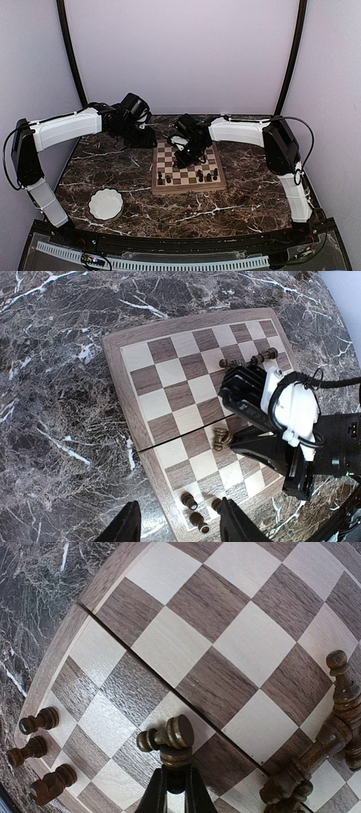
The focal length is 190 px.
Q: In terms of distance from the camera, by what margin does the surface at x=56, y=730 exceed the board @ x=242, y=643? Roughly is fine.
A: About 28 mm.
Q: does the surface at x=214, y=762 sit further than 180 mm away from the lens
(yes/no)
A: No.
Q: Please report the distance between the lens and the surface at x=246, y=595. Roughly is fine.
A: About 84 mm.
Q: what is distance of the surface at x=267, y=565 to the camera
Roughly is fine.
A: About 80 mm.
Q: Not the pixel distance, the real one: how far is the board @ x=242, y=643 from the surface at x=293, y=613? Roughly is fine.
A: About 32 mm.
